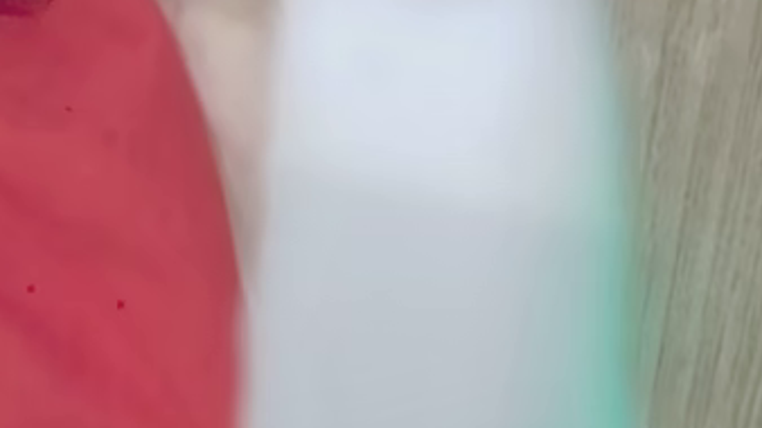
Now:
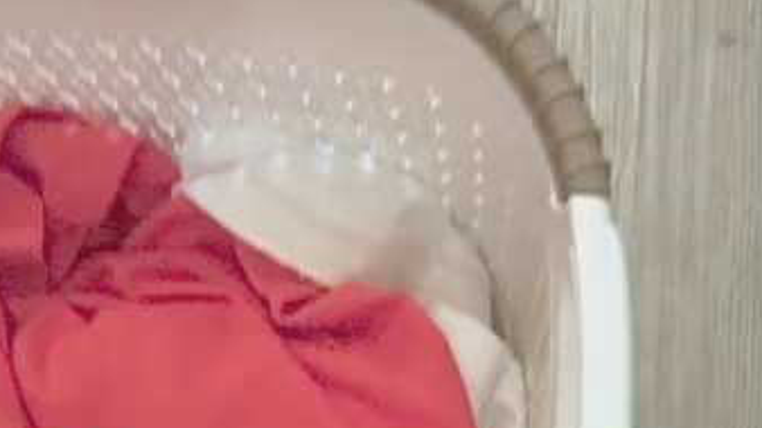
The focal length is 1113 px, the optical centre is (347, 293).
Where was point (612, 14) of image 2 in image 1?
out of view
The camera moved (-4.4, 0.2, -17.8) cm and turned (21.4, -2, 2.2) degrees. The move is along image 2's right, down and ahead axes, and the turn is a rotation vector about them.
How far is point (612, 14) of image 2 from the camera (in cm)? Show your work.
In image 1: out of view, so can't triangulate
Estimated depth ≈ 38.9 cm
